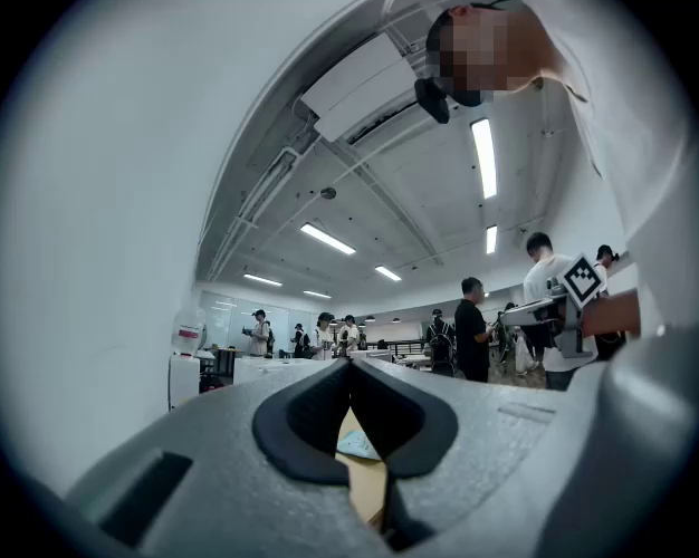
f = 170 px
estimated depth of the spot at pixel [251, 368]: 0.61 m
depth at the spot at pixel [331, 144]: 1.88 m
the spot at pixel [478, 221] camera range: 3.28 m
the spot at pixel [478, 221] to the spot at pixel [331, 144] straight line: 3.59 m
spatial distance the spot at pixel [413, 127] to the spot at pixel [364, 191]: 1.61 m
